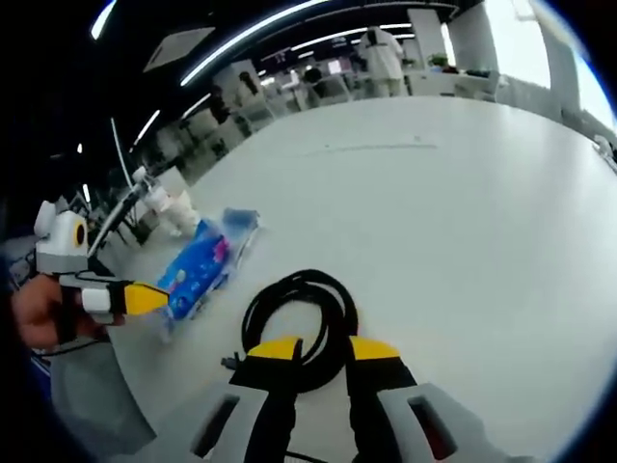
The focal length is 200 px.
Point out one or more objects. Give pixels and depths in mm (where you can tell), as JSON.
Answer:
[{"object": "packet", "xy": [202, 265], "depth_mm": 237}, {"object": "cup", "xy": [177, 215], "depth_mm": 304}, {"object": "black cable", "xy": [299, 322]}]

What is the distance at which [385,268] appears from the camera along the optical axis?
0.585 ft

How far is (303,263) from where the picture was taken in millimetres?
213

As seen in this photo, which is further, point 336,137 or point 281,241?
point 336,137

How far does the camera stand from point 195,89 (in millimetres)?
2726

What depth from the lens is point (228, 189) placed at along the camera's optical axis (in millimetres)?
439

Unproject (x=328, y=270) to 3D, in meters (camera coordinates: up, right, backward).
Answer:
(-0.030, 0.011, -0.198)

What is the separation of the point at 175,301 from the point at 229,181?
1.159 ft

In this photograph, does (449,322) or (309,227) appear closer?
(449,322)

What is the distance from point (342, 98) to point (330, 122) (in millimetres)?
2059

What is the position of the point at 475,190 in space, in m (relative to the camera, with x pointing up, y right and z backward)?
(0.065, 0.207, -0.202)

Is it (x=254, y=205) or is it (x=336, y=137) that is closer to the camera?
(x=254, y=205)

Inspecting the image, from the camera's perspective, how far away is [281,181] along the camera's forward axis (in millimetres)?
366

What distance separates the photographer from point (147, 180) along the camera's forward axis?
295mm

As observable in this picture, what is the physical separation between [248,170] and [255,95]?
9.908 feet

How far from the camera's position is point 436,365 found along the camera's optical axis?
10.7 cm

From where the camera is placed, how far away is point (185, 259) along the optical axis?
0.788ft

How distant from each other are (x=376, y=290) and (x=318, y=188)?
0.193 meters
